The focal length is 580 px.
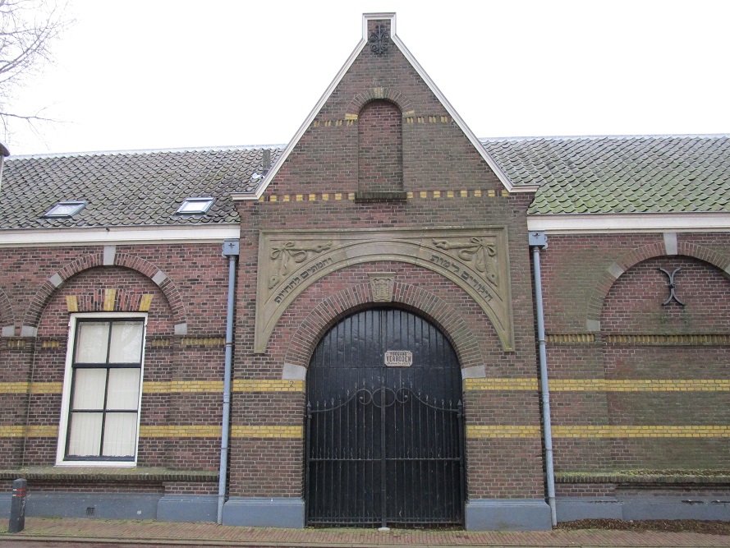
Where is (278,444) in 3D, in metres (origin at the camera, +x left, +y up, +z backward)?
(1.50, -2.97, -10.02)

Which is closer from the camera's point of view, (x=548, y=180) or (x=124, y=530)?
(x=124, y=530)

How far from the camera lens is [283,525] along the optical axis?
972cm

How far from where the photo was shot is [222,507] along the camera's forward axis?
9.88 meters

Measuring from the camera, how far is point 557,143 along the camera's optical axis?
49.9ft

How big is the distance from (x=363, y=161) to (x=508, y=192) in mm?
2835

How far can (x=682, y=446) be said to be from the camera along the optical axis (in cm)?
1034

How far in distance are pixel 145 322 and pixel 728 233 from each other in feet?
37.2

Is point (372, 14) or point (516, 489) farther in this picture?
point (372, 14)

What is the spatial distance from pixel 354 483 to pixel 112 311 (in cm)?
573

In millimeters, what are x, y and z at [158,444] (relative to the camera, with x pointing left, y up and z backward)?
(3844, -3170, -10660)

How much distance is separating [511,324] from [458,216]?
2.18 metres

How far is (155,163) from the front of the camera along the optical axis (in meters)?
14.7

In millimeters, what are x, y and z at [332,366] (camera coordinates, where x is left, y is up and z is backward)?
(605, -1704, -10594)

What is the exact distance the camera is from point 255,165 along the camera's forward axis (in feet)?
46.8

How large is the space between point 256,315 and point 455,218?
4.07 m

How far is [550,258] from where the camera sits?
11.0 metres

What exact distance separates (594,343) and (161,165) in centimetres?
1091

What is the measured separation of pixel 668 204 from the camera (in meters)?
11.3

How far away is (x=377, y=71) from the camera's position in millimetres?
11356
